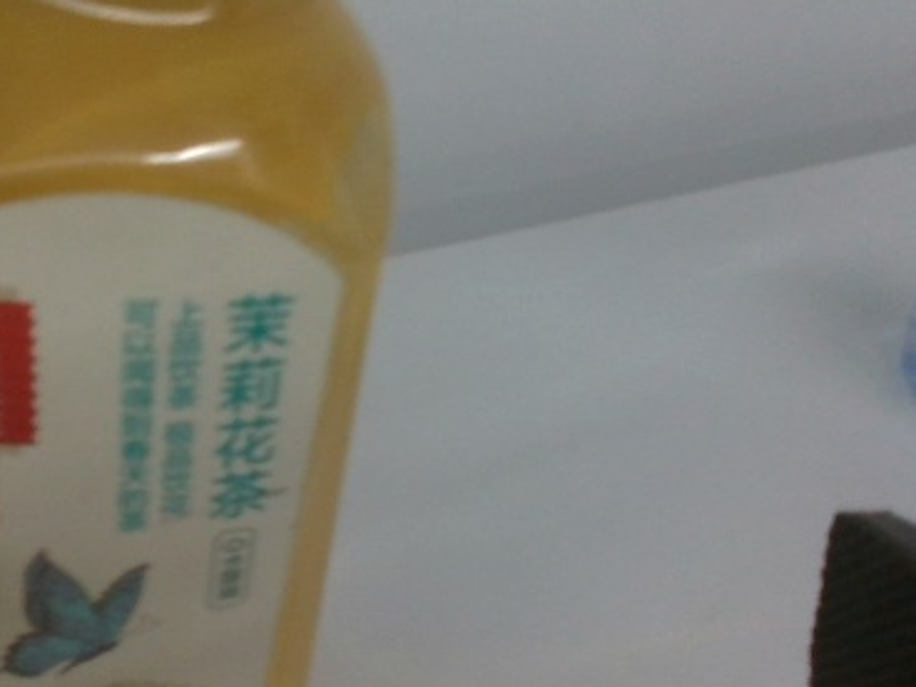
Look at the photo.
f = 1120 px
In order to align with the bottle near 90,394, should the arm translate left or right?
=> left
